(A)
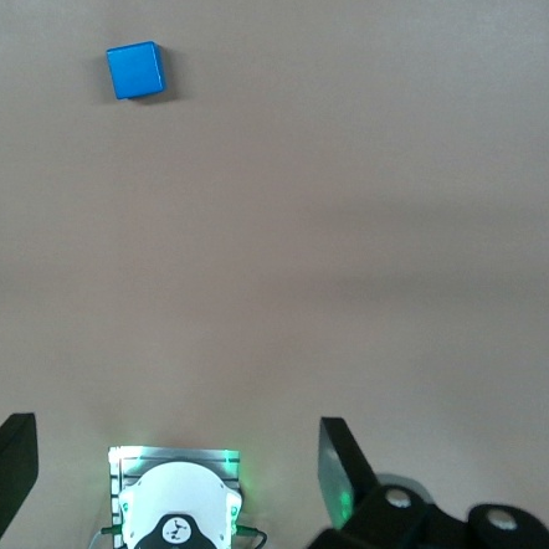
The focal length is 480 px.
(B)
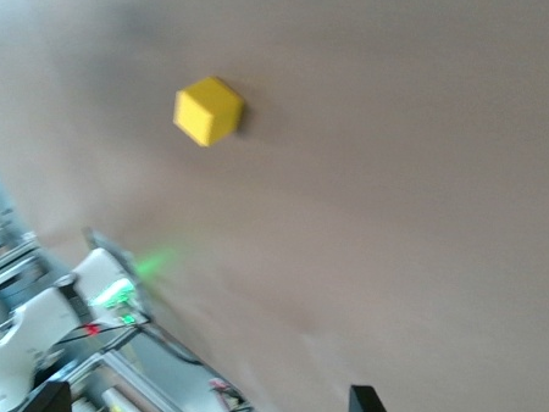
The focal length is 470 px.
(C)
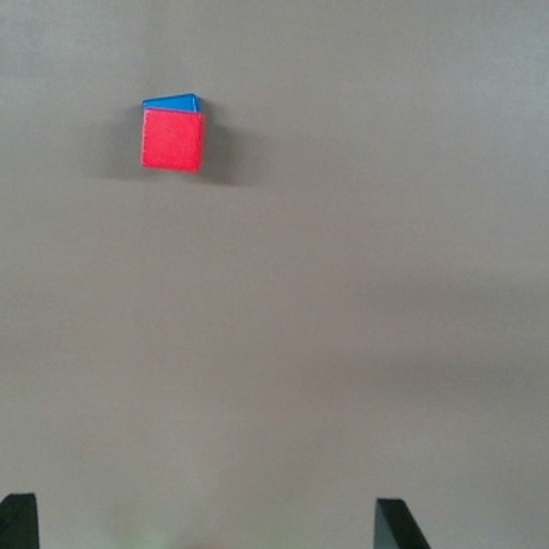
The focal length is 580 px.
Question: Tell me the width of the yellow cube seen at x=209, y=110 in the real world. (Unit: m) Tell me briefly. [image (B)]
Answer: Approximately 0.07 m.

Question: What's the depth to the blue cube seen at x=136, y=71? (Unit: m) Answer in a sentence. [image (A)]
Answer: I'd estimate 0.49 m.

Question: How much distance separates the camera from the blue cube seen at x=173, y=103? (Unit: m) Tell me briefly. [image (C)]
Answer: About 0.53 m from the camera.

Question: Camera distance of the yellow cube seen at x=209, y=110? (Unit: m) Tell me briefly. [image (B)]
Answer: Somewhere near 0.50 m.

